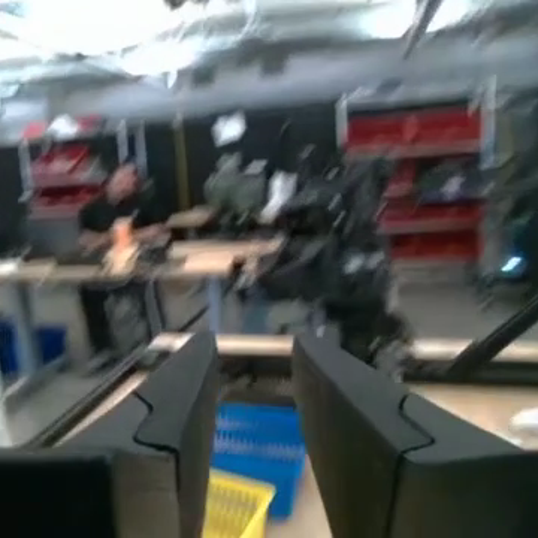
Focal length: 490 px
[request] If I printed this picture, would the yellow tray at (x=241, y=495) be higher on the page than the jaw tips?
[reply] No
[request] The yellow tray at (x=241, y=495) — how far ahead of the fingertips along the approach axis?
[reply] 0.220 m
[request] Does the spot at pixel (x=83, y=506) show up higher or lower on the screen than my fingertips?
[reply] Lower
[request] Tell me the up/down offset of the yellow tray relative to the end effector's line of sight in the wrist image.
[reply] Down 0.257 m
